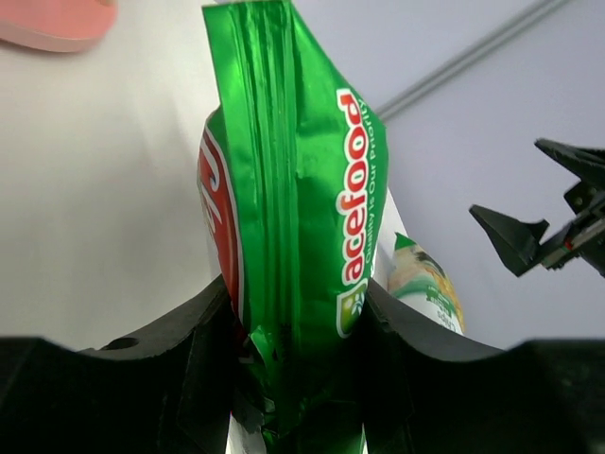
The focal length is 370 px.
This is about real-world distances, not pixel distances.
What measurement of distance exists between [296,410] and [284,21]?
87 millimetres

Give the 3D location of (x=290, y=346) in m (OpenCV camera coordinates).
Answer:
(-0.003, 0.028, 0.088)

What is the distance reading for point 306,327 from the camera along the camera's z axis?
3.45 inches

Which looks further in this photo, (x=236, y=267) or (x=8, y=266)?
(x=8, y=266)

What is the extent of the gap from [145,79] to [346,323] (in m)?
0.355

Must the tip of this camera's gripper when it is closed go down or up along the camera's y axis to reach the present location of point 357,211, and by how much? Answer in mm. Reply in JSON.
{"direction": "up", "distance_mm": 23}

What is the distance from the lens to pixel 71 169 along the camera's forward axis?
254 mm

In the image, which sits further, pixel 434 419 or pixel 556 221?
pixel 556 221

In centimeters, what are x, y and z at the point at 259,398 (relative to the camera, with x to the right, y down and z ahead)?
(-1.1, 4.3, 9.5)

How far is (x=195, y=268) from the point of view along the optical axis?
0.992 feet

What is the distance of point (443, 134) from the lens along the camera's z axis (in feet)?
2.783

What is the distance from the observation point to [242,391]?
105 millimetres

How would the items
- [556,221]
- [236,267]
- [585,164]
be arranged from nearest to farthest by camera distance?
[236,267] → [585,164] → [556,221]

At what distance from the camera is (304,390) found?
0.092m

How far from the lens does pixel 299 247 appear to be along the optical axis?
81 millimetres

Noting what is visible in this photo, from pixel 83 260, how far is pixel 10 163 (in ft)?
0.241

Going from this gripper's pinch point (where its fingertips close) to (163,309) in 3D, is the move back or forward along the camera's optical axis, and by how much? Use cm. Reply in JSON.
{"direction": "forward", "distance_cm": 11.3}

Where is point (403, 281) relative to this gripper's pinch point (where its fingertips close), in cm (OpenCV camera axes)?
(14.8, 5.6, 39.3)

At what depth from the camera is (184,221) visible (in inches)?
12.45

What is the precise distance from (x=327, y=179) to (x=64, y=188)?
0.779 feet

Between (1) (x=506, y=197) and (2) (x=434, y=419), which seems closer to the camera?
(2) (x=434, y=419)

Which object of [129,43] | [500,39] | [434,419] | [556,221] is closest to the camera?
[434,419]

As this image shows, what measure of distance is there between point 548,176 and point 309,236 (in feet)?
2.628

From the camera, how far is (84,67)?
0.996 feet

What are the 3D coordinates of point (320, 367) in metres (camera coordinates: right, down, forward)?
(0.004, 0.034, 0.091)

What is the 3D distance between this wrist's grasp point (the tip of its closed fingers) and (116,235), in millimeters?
173

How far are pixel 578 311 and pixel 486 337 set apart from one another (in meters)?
0.167
